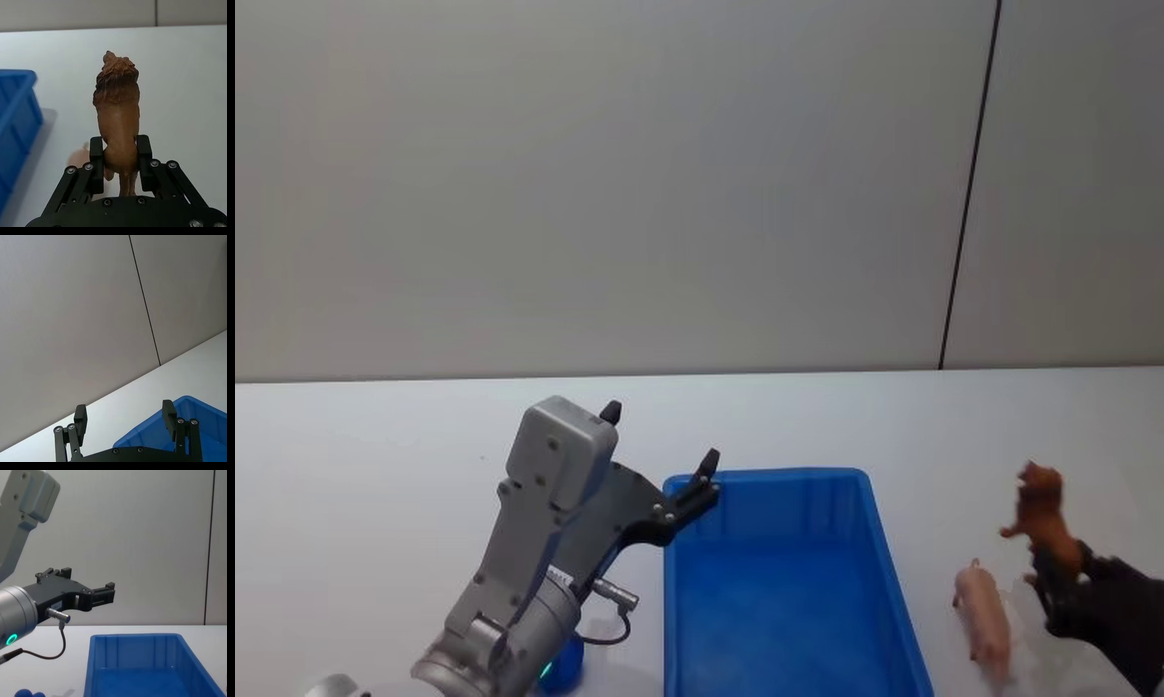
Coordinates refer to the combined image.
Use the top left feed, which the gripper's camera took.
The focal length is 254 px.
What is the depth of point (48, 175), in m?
0.275
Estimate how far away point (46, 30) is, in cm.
56.8
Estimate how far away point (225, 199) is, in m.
0.234
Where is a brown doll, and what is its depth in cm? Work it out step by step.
Pixel: (117, 98)
Edges: (116, 56), (116, 173)
Size in the image = 173 - 56 = 117 px
Physical size ≈ 7.3 cm
Depth = focal length × physical size / size in the image = 254 × 7.3 / 117 = 15.8 cm
